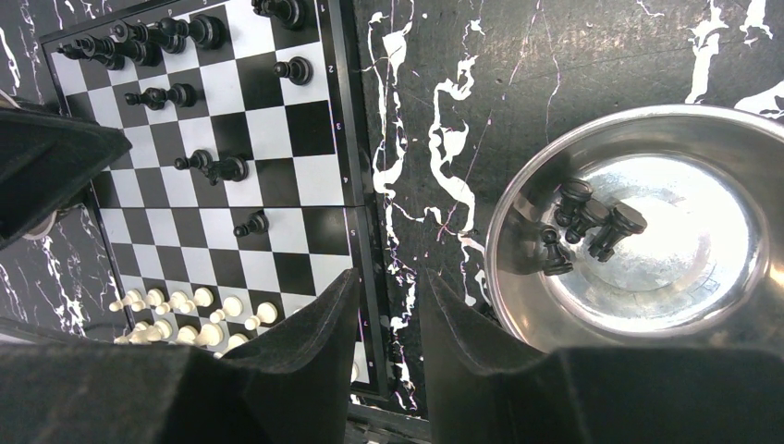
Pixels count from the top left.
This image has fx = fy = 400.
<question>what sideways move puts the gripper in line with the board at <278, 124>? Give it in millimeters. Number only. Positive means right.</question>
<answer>-70</answer>
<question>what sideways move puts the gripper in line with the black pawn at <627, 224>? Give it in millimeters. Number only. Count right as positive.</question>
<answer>+113</answer>
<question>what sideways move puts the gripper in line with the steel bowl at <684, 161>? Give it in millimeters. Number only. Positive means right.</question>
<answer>+137</answer>
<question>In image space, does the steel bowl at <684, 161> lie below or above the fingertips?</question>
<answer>above</answer>
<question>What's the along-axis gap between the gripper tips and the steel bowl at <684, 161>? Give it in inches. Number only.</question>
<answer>2.4</answer>
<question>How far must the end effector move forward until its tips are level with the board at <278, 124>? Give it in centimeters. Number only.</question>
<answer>12.9</answer>
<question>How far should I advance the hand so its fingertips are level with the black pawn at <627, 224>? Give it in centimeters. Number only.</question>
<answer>4.1</answer>
